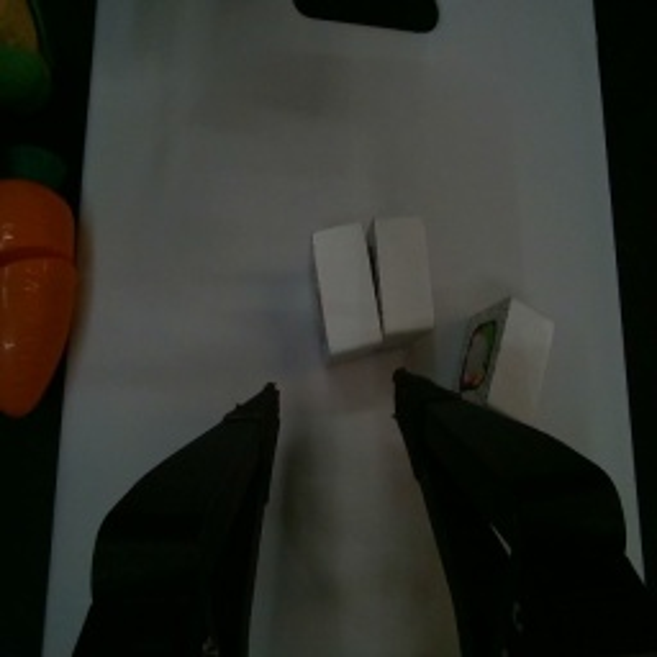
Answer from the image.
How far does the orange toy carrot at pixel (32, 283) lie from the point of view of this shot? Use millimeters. 152 millimeters
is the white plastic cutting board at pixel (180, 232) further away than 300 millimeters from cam no
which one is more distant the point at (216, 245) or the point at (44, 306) the point at (216, 245)
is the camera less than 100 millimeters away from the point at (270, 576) no
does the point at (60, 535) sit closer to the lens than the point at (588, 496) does no
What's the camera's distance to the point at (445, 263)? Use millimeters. 194 millimeters
